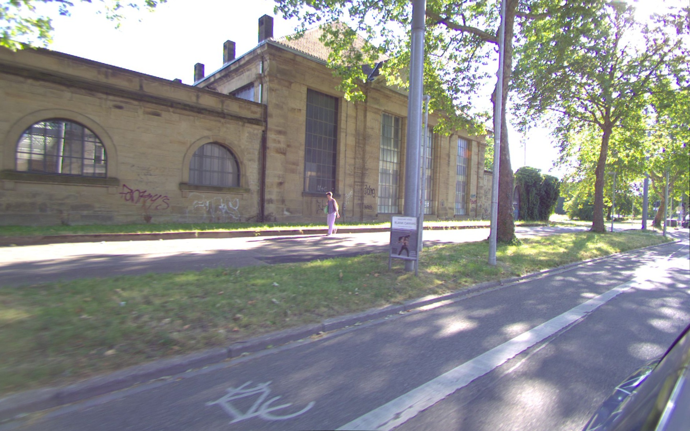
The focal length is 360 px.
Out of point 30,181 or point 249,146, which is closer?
point 30,181

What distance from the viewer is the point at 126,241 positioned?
31.7ft

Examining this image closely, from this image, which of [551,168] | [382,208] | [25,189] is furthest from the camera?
[551,168]

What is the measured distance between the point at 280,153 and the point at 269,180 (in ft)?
4.54

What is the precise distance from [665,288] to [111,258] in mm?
11449

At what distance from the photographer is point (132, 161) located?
13.0 metres

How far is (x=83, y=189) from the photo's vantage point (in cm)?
1203

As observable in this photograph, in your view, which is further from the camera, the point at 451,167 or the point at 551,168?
the point at 551,168

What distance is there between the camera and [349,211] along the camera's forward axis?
20.5 meters

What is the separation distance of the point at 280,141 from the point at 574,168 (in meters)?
45.3

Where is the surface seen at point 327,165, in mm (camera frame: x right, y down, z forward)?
(-713, -2450, 19572)

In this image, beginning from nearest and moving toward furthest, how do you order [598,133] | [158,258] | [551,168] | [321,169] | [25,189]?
[158,258], [25,189], [321,169], [598,133], [551,168]

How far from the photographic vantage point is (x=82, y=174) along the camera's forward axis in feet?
40.1

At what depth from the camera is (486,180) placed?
106 feet

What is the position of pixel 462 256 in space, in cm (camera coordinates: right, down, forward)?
(340, 120, 993)

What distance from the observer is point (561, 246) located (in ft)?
43.0

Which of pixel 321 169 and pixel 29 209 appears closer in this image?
pixel 29 209

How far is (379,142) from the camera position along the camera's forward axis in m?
21.7

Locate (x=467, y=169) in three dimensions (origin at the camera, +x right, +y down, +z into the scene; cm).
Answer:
(1082, -342, 3047)

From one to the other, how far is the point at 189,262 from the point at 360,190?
1426cm

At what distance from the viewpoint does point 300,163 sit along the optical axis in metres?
18.0

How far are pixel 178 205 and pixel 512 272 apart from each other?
1206 centimetres

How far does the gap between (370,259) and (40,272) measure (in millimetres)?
6581
